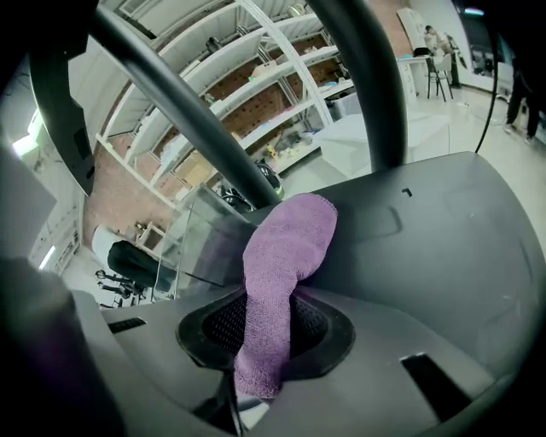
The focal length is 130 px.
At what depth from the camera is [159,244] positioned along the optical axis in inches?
97.47

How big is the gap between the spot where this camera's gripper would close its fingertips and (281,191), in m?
1.188

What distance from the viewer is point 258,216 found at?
0.205 meters

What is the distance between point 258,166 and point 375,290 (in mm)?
1237

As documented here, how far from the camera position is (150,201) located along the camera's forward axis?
1.866 meters

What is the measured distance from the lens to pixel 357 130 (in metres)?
0.669

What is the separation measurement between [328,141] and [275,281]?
1202 mm

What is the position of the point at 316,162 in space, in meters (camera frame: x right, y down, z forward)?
(0.528, -0.657, 1.362)

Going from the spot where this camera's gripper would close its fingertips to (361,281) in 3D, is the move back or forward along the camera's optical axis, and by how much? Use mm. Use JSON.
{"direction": "back", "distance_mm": 25}

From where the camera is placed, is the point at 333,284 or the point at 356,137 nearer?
the point at 333,284

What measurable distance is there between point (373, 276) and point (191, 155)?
136.7 cm

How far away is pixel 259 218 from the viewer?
0.653ft

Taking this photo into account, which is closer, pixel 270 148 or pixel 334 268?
pixel 334 268

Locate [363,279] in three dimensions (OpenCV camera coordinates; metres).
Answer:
(0.072, 0.046, 0.081)

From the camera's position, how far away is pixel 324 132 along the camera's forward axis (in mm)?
1011

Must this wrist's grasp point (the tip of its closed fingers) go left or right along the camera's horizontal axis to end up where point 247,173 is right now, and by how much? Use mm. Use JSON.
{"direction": "left", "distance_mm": 26}

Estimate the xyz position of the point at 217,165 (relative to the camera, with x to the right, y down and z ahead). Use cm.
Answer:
(-7.4, -7.7, 16.7)

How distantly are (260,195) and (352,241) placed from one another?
0.490 feet

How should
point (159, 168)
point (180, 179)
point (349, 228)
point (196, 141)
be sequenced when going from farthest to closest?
point (180, 179) > point (159, 168) > point (196, 141) > point (349, 228)

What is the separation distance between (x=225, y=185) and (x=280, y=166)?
0.631 meters

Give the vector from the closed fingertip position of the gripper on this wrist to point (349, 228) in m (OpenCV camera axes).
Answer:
(0.082, -0.045, 0.005)

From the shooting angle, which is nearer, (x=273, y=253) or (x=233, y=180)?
(x=273, y=253)

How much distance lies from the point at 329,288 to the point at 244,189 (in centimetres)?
17.0

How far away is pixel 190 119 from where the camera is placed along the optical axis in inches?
4.68

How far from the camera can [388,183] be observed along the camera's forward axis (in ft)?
0.352

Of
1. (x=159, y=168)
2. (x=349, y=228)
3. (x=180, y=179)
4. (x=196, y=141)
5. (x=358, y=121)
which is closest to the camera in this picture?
(x=349, y=228)

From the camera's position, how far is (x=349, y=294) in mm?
82
